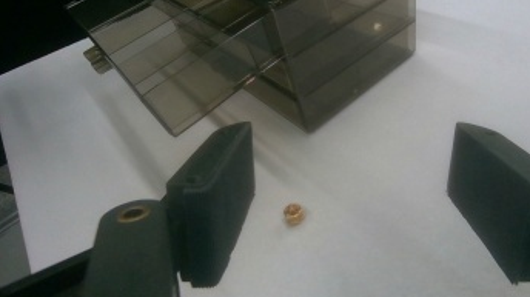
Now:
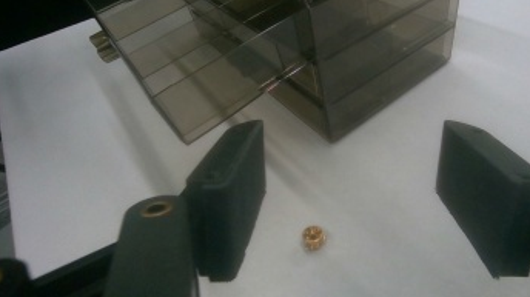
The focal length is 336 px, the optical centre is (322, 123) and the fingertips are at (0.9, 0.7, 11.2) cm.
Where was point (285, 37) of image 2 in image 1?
[256, 39]
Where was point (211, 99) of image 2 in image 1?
[193, 97]
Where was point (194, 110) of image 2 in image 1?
[179, 106]
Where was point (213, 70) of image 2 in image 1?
[191, 70]
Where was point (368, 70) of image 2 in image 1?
[337, 64]
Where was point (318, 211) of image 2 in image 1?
[298, 192]
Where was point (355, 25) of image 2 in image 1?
[319, 24]
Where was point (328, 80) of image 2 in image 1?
[299, 75]
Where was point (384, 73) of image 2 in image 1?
[352, 66]
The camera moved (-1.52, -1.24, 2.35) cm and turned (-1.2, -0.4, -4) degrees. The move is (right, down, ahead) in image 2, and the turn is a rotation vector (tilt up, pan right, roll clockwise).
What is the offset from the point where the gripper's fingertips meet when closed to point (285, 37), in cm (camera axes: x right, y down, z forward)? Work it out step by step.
Match in image 1: (256, 39)
Lens distortion: small
Corrected for the turn = (256, 39) rotated by (1.2, 0.4, 4) degrees = (264, 27)
Shift in x = 264 - 285 = -21 px
Pixels from centre = 264 - 322 = -58 px
Depth = (focal length × move right - pixels from centre × move ahead) / shift = (336 × (-1.52) - (-58) × 2.35) / (-21) = (-510.72 - (-136.3)) / (-21) = -374.42 / (-21) = 17.8 cm
Right of the camera = (x - centre x) × depth / focal length = (285 - 322) × 17.8 / 336 = -2.0 cm
Down from the camera = (y - centre y) × depth / focal length = (37 - 123) × 17.8 / 336 = -4.6 cm
From the fingertips = (right, down, depth) - fingertips = (-2.0, -4.6, 17.8) - (0.9, 0.7, 11.2) = (-2.9, -5.3, 6.6) cm
Would the fingertips close on that exact spot? no
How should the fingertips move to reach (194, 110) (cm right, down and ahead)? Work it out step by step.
Match in image 1: (179, 106)
Lens distortion: small
Corrected for the turn = (179, 106) rotated by (1.2, 0.4, 4) degrees = (183, 89)
Shift in y = 89 - 110 = -21 px
Pixels from centre = 89 - 123 = -34 px
Depth = (focal length × move down - pixels from centre × move ahead) / shift = (336 × (-1.24) - (-34) × 2.35) / (-21) = (-416.64 - (-79.9)) / (-21) = -336.74 / (-21) = 16.0 cm
Right of the camera = (x - centre x) × depth / focal length = (194 - 322) × 16.0 / 336 = -6.1 cm
Down from the camera = (y - centre y) × depth / focal length = (110 - 123) × 16.0 / 336 = -0.6 cm
From the fingertips = (right, down, depth) - fingertips = (-6.1, -0.6, 16.0) - (0.9, 0.7, 11.2) = (-7.0, -1.3, 4.8) cm
Would the fingertips close on that exact spot? no
